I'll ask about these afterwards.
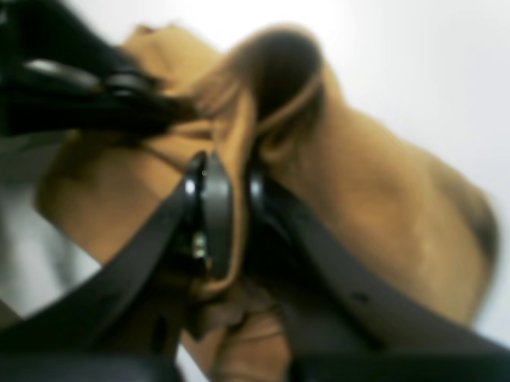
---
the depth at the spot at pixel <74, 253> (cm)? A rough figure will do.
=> 21 centimeters
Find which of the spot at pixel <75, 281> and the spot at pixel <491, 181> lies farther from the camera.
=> The spot at pixel <75, 281>
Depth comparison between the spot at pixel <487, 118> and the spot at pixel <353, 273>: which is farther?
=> The spot at pixel <487, 118>
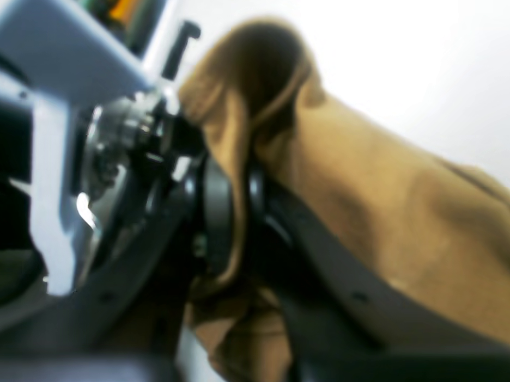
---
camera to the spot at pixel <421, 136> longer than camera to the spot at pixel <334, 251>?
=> Yes
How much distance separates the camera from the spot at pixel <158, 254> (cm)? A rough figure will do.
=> 7 centimeters
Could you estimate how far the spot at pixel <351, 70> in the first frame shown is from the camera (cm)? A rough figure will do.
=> 18 centimeters
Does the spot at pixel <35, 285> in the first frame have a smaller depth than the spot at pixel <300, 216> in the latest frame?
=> No
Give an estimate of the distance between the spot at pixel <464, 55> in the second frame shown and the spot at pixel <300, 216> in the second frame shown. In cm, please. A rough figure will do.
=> 12 centimeters
